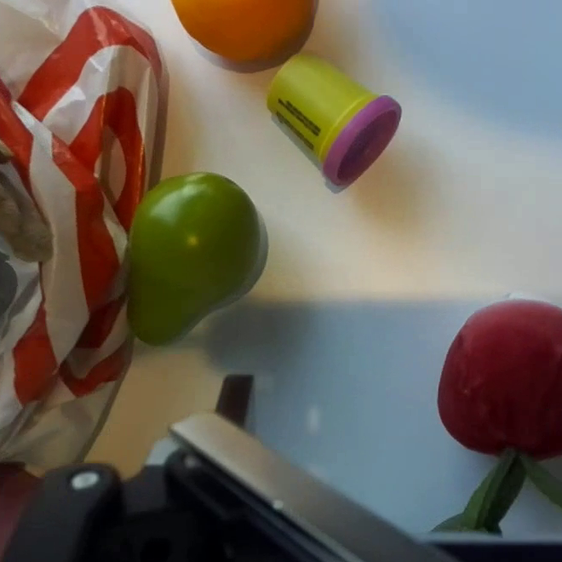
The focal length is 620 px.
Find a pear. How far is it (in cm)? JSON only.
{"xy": [193, 256], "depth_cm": 29.9}
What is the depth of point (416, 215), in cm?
33.7
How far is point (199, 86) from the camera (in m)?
0.35
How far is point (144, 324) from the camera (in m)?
0.33
